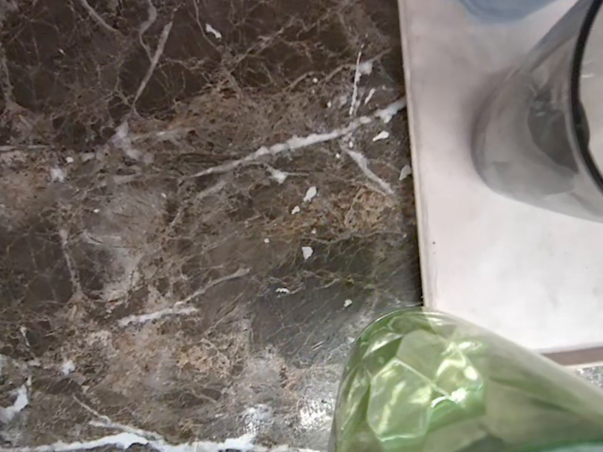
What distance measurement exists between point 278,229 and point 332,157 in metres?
0.049

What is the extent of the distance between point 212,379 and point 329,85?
0.564 ft

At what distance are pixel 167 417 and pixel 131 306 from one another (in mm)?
67

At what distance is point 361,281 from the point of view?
0.293 meters

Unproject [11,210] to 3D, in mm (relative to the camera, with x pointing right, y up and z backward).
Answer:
(-166, 6, -300)

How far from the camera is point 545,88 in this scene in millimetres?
167

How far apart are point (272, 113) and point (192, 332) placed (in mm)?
126

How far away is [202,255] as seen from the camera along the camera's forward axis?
0.296 meters

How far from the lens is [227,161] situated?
0.964 feet

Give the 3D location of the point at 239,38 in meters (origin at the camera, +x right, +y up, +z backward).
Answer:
(-0.033, 0.093, -0.292)

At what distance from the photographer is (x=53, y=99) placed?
0.297 m

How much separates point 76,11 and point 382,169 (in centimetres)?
18.4

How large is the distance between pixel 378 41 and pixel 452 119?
56 mm

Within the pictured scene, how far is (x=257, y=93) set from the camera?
292 mm

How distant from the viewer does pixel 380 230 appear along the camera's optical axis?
0.291 m

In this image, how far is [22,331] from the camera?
302mm

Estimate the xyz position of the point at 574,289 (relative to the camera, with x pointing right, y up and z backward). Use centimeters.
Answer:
(15.7, -3.5, -28.4)

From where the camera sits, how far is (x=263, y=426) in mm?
297
